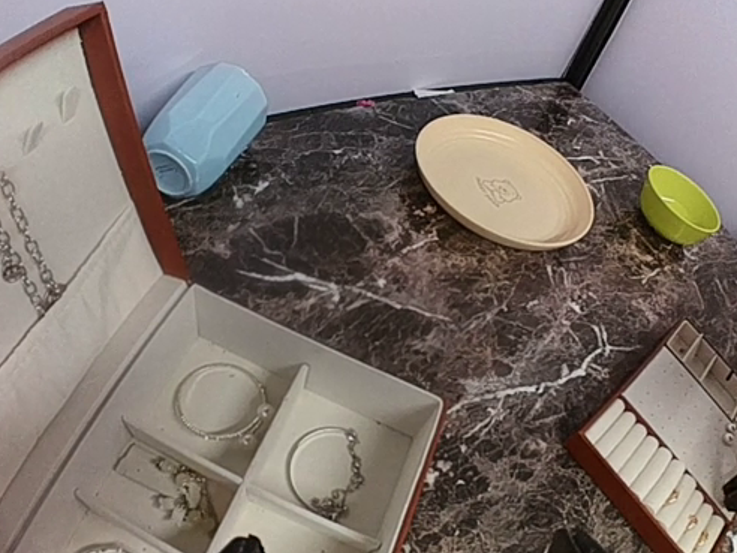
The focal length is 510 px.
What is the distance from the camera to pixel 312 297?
1.273 ft

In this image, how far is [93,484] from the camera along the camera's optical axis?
0.249 m

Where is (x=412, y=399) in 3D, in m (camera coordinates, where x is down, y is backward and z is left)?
(0.071, -0.292, -0.025)

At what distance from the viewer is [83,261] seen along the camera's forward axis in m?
0.234

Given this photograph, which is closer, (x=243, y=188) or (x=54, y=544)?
(x=54, y=544)

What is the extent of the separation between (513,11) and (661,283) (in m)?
0.417

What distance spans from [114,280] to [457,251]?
296 millimetres

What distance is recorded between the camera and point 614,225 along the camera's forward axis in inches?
21.45

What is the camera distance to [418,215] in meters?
0.473

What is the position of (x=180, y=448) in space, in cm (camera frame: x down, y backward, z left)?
(9.4, -26.1, 10.5)

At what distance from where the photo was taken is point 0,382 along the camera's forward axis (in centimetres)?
19.0

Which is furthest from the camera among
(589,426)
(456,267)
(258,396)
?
(456,267)

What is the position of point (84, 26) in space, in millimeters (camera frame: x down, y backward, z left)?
(-111, -187, 127)

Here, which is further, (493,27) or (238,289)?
(493,27)

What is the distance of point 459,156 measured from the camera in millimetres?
532

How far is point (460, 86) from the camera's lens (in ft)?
2.275

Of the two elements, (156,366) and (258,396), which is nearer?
(156,366)

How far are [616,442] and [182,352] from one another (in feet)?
1.039

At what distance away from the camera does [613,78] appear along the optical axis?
2.568ft

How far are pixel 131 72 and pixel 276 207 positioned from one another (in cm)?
18.6

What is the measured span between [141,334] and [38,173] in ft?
0.363

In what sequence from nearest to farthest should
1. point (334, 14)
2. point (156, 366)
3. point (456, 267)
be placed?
point (156, 366)
point (456, 267)
point (334, 14)

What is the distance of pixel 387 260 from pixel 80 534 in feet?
1.013
